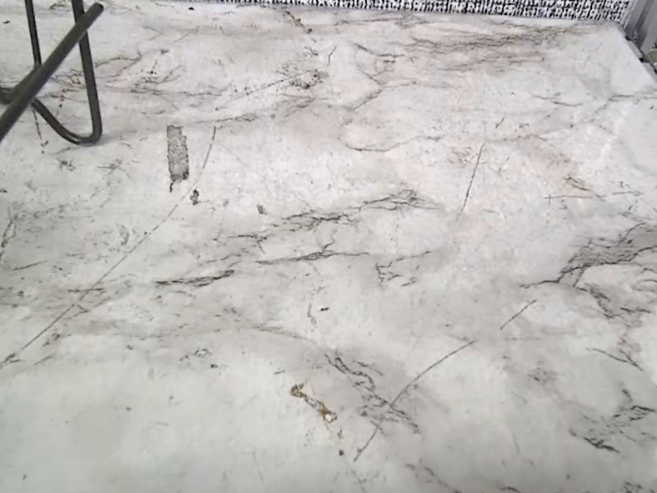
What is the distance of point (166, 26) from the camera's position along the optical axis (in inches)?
14.01

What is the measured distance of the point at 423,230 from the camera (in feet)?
0.831

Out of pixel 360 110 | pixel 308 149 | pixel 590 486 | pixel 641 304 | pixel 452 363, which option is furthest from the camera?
pixel 360 110

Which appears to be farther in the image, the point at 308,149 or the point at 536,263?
the point at 308,149

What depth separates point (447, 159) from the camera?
0.289m

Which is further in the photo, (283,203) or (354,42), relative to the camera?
(354,42)

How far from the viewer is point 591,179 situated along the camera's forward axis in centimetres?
28.6

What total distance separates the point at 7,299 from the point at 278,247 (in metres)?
0.104

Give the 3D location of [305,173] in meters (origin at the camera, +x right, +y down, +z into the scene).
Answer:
(-0.010, -0.032, 0.274)

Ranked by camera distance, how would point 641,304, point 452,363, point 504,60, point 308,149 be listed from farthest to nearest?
1. point 504,60
2. point 308,149
3. point 641,304
4. point 452,363

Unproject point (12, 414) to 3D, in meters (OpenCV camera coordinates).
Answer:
(-0.103, 0.052, 0.184)

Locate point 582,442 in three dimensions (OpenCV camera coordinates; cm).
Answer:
(8.9, 6.4, 18.7)

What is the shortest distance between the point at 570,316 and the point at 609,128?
0.142m

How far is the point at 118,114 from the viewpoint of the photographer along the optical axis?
294mm

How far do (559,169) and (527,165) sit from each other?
0.017m

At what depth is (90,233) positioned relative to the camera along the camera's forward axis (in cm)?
24.0

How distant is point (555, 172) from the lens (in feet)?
0.944

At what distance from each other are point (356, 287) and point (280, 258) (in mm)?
34

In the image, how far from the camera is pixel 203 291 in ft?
0.730

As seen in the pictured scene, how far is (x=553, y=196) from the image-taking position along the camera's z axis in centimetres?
27.4

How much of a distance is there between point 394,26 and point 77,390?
0.951ft

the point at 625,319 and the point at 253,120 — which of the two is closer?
the point at 625,319

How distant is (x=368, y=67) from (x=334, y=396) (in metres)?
0.211
